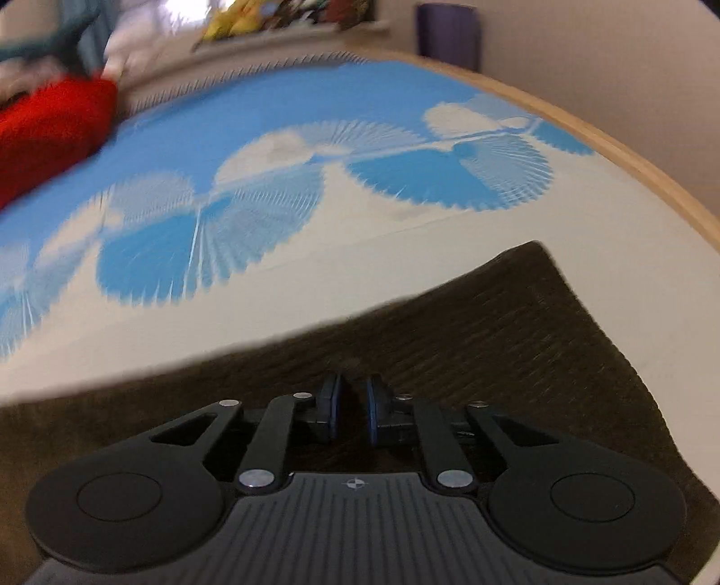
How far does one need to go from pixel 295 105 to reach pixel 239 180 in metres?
0.287

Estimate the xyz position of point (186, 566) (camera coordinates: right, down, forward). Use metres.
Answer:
(-0.025, 0.038, 0.032)

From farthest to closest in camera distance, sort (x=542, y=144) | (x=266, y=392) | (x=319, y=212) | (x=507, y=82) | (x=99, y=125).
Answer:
(x=507, y=82) → (x=99, y=125) → (x=542, y=144) → (x=319, y=212) → (x=266, y=392)

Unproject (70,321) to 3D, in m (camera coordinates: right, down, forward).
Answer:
(-0.259, 0.016, 0.219)

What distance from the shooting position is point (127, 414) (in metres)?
0.139

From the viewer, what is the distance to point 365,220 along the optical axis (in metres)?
0.275

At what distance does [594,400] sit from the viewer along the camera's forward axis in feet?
0.424

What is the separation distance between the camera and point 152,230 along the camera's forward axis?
29.4 cm

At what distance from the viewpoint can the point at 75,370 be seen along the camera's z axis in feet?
0.611

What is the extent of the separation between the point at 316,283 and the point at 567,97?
0.887 metres

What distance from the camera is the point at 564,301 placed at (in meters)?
0.166

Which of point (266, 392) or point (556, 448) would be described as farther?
point (266, 392)

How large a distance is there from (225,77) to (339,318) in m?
1.091

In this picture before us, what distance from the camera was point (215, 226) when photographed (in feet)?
0.941

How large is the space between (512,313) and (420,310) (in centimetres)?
4.9

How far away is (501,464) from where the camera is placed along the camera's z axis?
0.062 metres

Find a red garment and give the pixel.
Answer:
[49,131]
